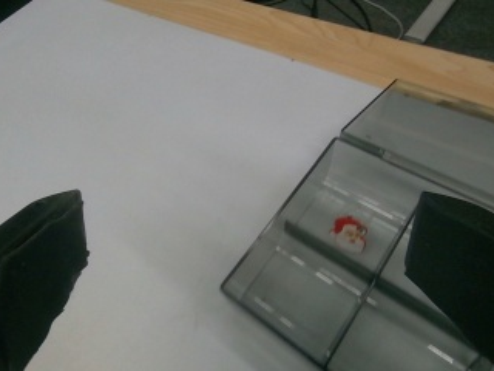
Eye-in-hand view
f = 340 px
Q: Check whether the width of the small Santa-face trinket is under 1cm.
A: Nope.
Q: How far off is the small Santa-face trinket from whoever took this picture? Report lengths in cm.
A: 22.2cm.
